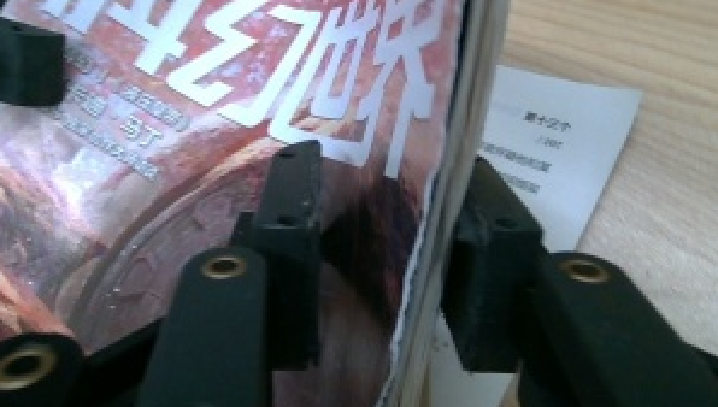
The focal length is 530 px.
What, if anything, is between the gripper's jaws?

The edge of a magazine with a reddish, illustrated cover is between the jaws.

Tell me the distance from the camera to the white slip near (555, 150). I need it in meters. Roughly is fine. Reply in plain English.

Its depth is about 0.15 meters.

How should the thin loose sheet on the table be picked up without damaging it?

Gently, by an edge, without creasing it.

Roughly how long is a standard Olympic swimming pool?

50 metres

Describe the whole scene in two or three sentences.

A black gripper has its jaws on either side of the edge of a magazine with large white Chinese characters on its reddish cover. Behind it, a white sheet with printed text lies on a light wood-grain surface.

